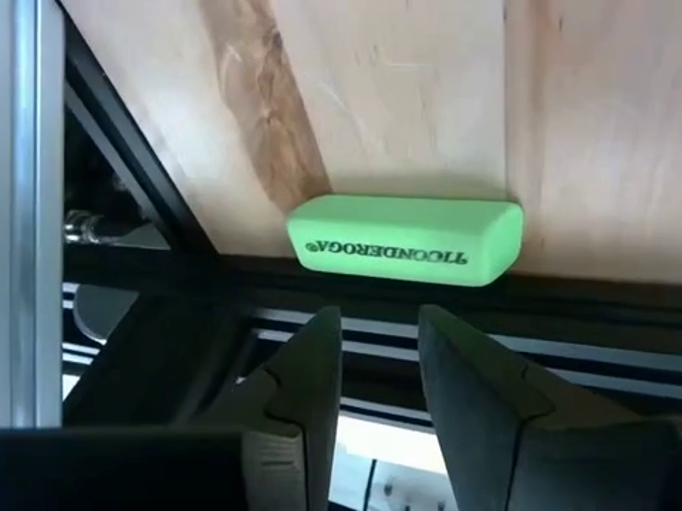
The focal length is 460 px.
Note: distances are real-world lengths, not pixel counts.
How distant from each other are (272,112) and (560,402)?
0.086m

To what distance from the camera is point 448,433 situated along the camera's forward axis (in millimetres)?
88

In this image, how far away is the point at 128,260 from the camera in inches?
6.90

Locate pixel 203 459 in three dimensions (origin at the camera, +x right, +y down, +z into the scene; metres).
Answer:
(-0.010, 0.015, 0.034)

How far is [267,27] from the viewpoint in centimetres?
9.4

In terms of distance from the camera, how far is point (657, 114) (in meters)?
0.082

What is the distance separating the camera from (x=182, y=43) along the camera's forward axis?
10.3cm

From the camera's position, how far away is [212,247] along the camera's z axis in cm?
16.3

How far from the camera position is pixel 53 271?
113mm

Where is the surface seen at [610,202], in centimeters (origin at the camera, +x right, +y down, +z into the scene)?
(5.8, -1.1, 9.8)

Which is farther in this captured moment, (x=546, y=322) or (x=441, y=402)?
(x=546, y=322)

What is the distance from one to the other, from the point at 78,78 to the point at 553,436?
13.3 cm

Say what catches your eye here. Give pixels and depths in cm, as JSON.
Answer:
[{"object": "green eraser", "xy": [405, 237], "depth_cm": 11.4}]

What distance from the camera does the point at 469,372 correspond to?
7.6cm

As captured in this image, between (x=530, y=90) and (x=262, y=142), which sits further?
(x=262, y=142)

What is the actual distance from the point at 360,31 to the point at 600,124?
1.92 inches

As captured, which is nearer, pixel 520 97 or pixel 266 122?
pixel 520 97

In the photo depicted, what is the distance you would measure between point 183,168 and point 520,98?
3.68 inches
